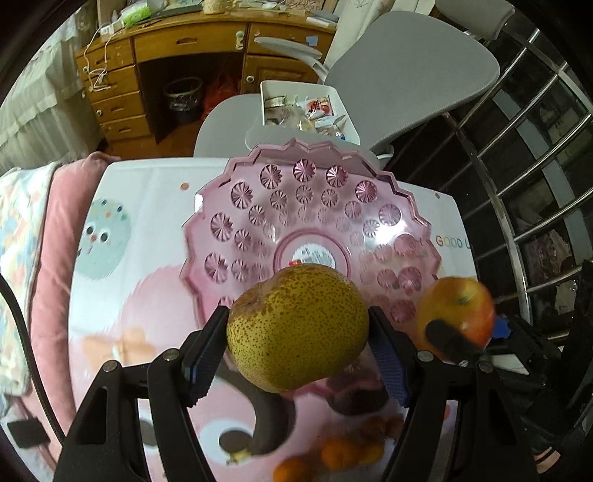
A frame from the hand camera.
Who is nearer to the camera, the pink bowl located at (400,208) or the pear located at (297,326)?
pear
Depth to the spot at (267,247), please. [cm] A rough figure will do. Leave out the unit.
27
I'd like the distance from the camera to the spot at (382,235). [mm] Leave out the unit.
280
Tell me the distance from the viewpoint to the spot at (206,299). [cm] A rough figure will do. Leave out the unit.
18
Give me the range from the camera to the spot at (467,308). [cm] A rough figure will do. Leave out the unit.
12
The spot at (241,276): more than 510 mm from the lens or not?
no
